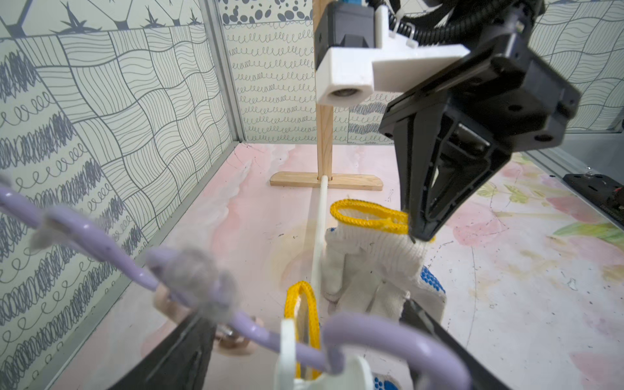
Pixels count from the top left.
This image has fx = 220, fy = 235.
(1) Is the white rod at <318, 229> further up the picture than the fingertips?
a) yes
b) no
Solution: a) yes
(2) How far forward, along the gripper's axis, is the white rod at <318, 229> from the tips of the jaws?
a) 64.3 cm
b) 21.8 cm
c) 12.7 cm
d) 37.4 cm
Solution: b) 21.8 cm
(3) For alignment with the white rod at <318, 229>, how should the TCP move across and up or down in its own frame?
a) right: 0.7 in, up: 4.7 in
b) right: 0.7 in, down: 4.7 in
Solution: b) right: 0.7 in, down: 4.7 in
